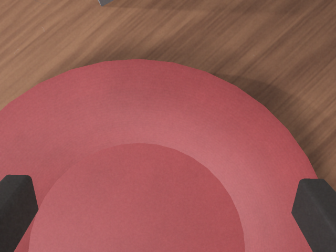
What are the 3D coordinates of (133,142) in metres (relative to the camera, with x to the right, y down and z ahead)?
(-0.021, 0.010, 0.175)

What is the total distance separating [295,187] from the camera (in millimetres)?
166

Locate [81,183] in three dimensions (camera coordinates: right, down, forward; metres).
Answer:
(-0.051, 0.034, 0.172)

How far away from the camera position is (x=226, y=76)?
0.18 m

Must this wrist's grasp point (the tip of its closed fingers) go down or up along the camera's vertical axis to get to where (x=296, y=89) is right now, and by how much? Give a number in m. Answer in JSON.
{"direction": "up", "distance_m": 0.047}

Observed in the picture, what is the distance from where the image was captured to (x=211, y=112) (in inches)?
6.64

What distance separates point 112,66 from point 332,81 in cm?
13.8

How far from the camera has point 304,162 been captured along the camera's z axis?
16.4cm

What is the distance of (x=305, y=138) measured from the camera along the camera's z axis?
0.602 feet

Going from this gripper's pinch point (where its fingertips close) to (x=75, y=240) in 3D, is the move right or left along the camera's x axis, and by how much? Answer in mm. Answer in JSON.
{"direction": "left", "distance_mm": 53}

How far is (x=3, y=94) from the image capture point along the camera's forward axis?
6.99 inches

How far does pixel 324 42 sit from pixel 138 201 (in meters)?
0.15

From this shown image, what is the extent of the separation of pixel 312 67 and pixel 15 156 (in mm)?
187

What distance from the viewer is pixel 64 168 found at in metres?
0.17

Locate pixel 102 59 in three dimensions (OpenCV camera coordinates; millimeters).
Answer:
(-41, -41, 182)

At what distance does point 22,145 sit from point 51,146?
1.5cm

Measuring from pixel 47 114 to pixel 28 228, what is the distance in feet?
0.22

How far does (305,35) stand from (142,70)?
0.356 feet

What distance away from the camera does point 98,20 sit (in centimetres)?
18.3

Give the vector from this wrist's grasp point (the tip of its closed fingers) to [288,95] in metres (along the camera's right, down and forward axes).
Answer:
(0.077, -0.043, 0.087)

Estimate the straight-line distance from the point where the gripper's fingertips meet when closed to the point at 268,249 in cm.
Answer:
10.4

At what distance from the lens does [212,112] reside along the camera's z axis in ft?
0.55
